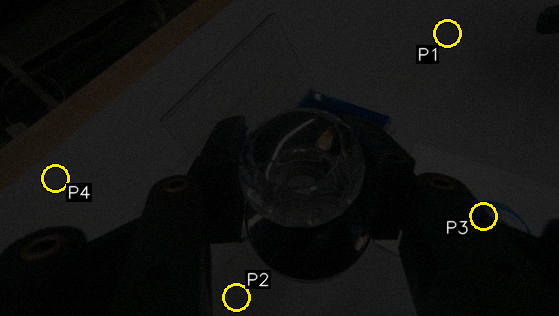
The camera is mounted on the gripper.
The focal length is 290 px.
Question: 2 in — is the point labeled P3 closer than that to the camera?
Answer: no

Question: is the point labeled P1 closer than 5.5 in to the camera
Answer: no

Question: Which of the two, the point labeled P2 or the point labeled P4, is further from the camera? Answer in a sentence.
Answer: Of the point labeled P2 and the point labeled P4, the one sitting further away is the point labeled P4.

